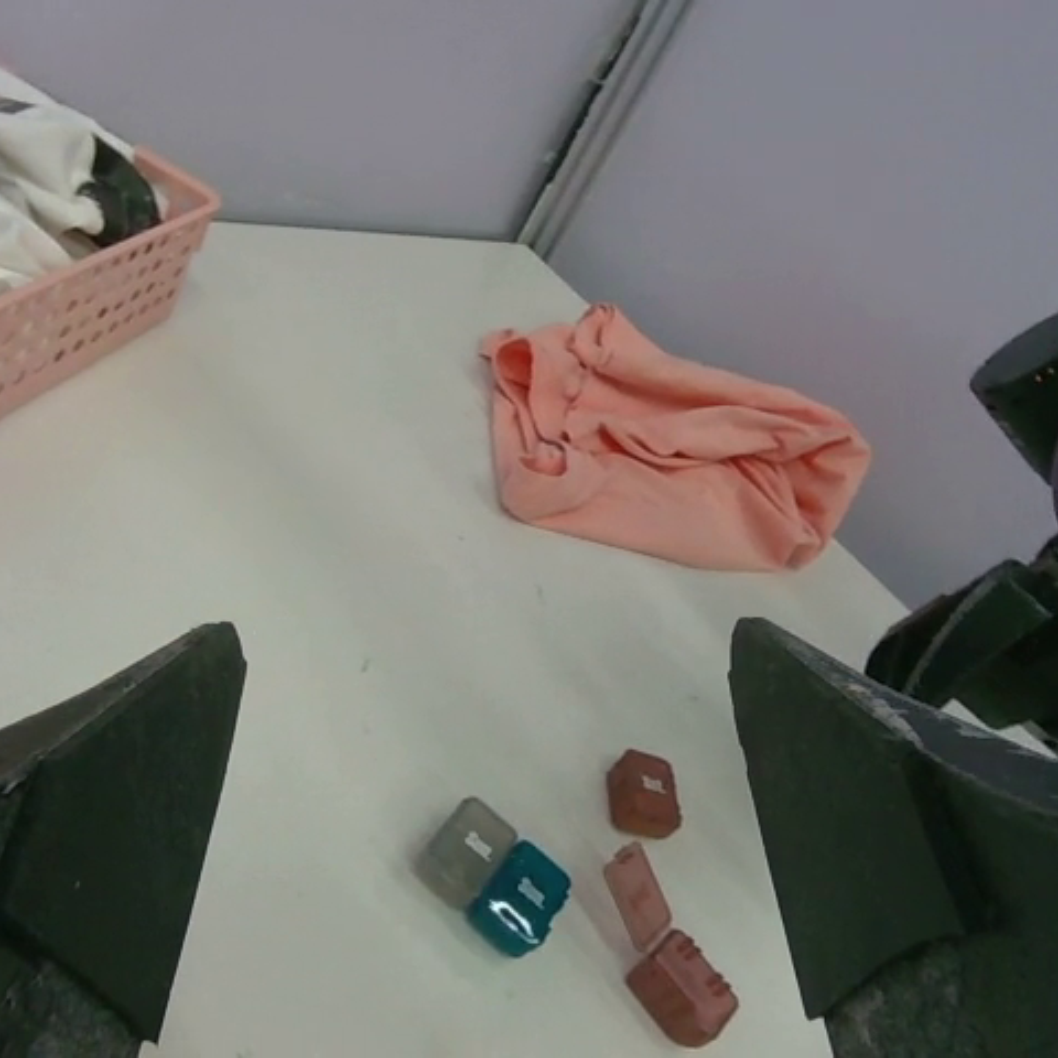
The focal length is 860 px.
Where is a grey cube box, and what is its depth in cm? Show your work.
Position in the image: (470, 847)
Edge pixels: (433, 892), (497, 813)
Size in pixels = sqrt((497 - 433)^2 + (892 - 813)^2) = 102 px
Actual size: about 4.0 cm
Depth = focal length * actual size / size in pixels = 860 * 4.0 / 102 = 33.7 cm
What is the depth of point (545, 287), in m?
0.866
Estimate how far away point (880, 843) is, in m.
0.091
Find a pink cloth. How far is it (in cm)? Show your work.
Position in the image: (631, 446)
Edge pixels: (496, 380), (829, 536)
Size in pixels = sqrt((829 - 496)^2 + (536 - 380)^2) = 368 px
Actual size: about 29.2 cm
Depth = focal length * actual size / size in pixels = 860 * 29.2 / 368 = 68.2 cm
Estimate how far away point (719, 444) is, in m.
0.672
